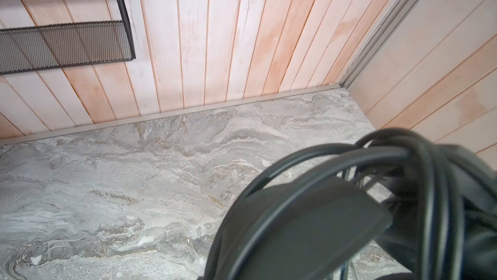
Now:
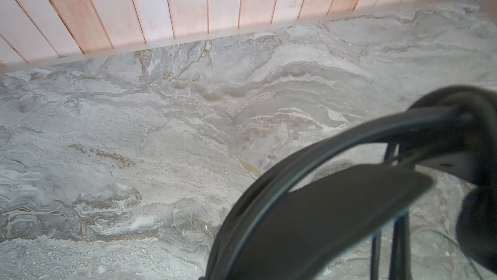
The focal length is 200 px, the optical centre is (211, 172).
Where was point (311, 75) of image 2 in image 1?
[251, 138]
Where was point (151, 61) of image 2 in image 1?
[146, 130]
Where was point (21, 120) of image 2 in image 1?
[51, 174]
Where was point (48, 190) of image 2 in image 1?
[76, 224]
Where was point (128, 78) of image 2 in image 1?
[130, 142]
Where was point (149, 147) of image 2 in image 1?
[147, 190]
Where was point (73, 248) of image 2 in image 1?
[98, 262]
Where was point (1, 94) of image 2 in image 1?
[35, 156]
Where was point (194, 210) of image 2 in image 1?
[180, 230]
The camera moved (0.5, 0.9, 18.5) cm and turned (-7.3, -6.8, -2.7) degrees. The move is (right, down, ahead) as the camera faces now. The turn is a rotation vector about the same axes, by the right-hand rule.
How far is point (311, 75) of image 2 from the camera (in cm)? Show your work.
Match in image 1: (251, 138)
Lens distortion: small, but non-square pixels can throw off triangulation
Depth ≈ 38.6 cm
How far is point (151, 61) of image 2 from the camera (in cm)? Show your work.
Match in image 1: (146, 130)
Lens distortion: small, but non-square pixels can throw off triangulation
Depth ≈ 40.0 cm
